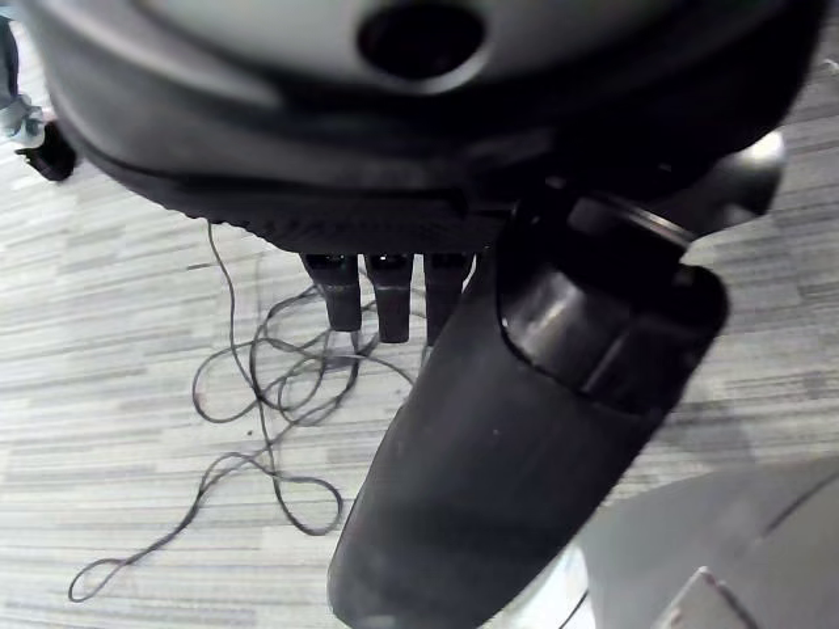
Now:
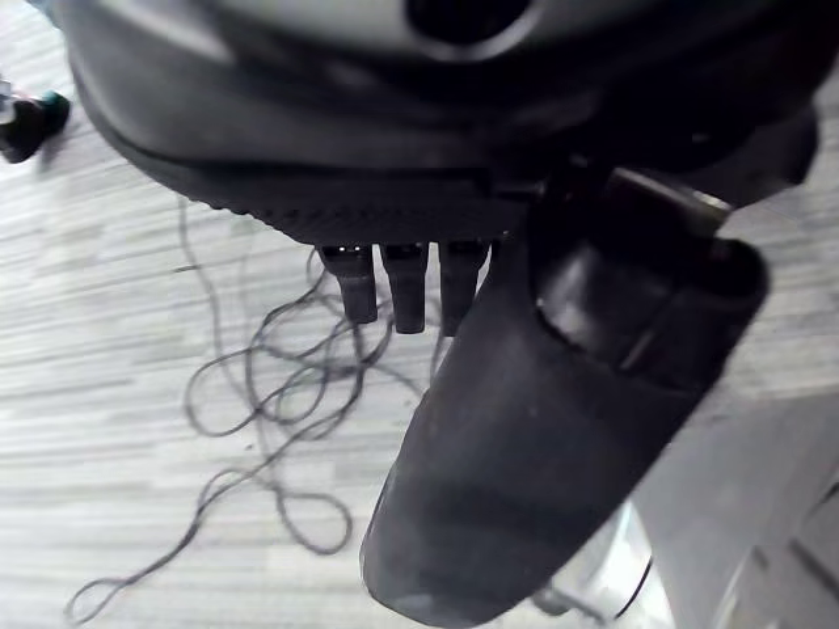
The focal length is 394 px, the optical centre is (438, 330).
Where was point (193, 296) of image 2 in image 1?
[203, 292]
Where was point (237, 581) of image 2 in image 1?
[233, 560]
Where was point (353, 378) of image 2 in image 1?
[348, 368]
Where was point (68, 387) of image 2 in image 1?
[83, 376]
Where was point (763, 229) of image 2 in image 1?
[741, 229]
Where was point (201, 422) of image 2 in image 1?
[205, 409]
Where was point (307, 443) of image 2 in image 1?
[304, 429]
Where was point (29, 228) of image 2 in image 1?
[53, 230]
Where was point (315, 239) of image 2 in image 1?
on the gripper
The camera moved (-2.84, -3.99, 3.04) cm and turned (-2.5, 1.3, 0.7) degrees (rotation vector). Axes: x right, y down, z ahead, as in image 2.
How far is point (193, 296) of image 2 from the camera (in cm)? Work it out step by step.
Match in image 1: (203, 292)
Lens distortion: small
Corrected for the turn = (203, 292) rotated by (2.5, -1.3, -0.7) degrees = (189, 277)
Parallax in y = 277 − 296 = -19 px
Pixels from centre = 277 − 330 = -53 px
Depth = (focal length × move down − pixels from centre × move ahead) / parallax = (394 × (-3.99) − (-53) × 3.04) / (-19) = (-1572.06 − (-161.12)) / (-19) = -1410.94 / (-19) = 74.3 cm
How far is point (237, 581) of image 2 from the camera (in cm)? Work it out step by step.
Match in image 1: (233, 560)
Lens distortion: small
Corrected for the turn = (233, 560) rotated by (2.5, -1.3, -0.7) degrees = (229, 543)
Parallax in y = 543 − 581 = -38 px
Pixels from centre = 543 − 330 = 213 px
Depth = (focal length × move down − pixels from centre × move ahead) / parallax = (394 × (-3.99) − 213 × 3.04) / (-38) = (-1572.06 − 647.52) / (-38) = -2219.58 / (-38) = 58.4 cm
